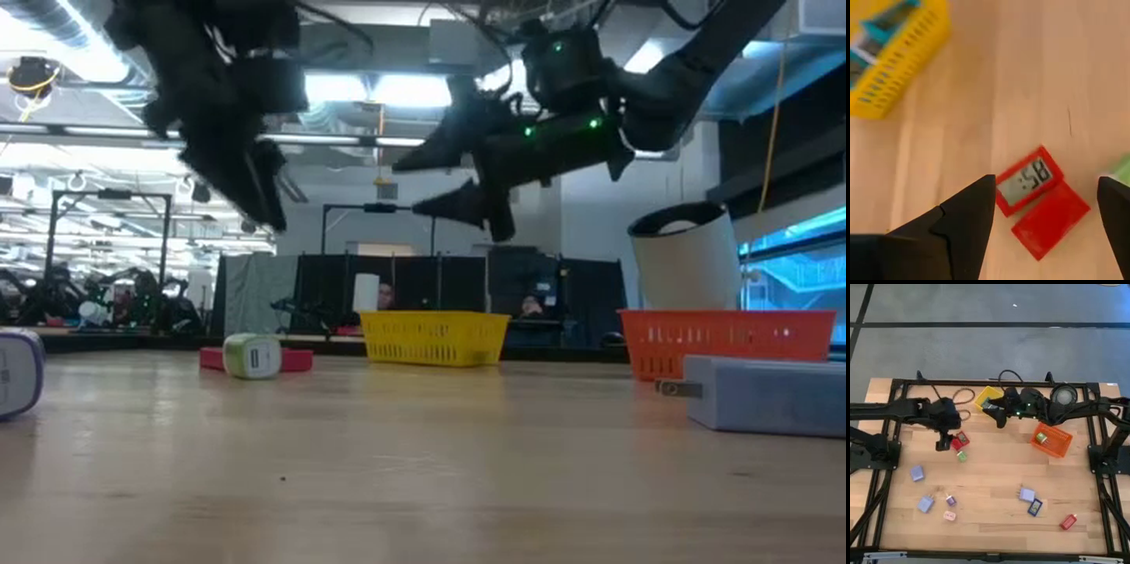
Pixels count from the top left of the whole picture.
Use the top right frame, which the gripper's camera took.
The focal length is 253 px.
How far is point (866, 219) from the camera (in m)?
0.24
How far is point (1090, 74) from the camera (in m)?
0.24
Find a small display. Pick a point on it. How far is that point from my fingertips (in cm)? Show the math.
Where the fingertips would meet: pixel (1046, 186), depth ≈ 11.0 cm
Small display: pixel (1026, 180), depth ≈ 21.8 cm
Ahead = object depth - fingertip depth = 21.8 - 11.0 = 10.8 cm
Right of the fingertips ≈ -0.6 cm
Down from the fingertips ≈ 1.4 cm
Distance = √(ahead² + right² + down²) = √(10.8² + (-0.6)² + 1.4²) = 10.9 cm
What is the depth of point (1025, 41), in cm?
25.7
